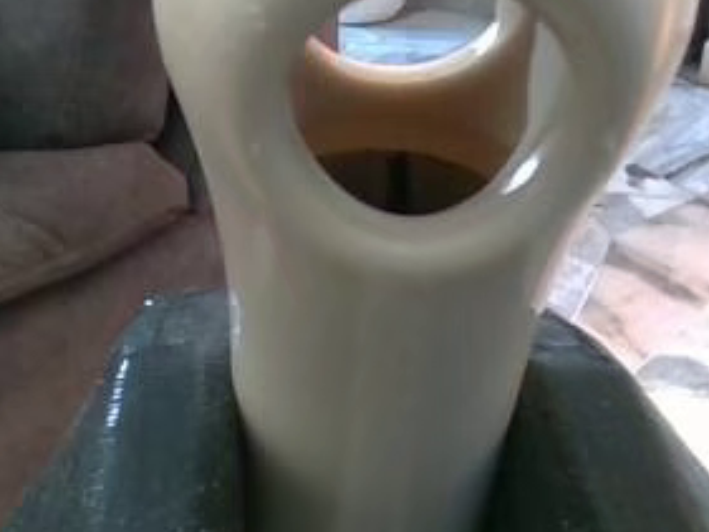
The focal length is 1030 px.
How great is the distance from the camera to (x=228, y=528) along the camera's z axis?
64mm

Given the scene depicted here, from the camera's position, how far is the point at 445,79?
7.1 cm

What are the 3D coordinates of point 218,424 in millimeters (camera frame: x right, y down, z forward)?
(-10, 11, 72)

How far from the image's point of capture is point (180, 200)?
0.878 m

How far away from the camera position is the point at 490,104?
69 millimetres

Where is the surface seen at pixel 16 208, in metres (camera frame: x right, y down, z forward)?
(-0.258, -0.045, 0.768)

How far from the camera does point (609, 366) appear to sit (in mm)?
87

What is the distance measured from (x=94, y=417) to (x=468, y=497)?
28 mm

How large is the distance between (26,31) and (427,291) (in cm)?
80.6

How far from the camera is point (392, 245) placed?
61 mm

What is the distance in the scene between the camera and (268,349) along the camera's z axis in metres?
0.068

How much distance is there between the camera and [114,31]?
2.660ft

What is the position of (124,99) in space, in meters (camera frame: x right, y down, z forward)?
(-0.191, -0.138, 0.840)

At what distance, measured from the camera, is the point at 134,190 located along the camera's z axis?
32.94 inches

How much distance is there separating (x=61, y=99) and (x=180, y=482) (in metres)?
0.796
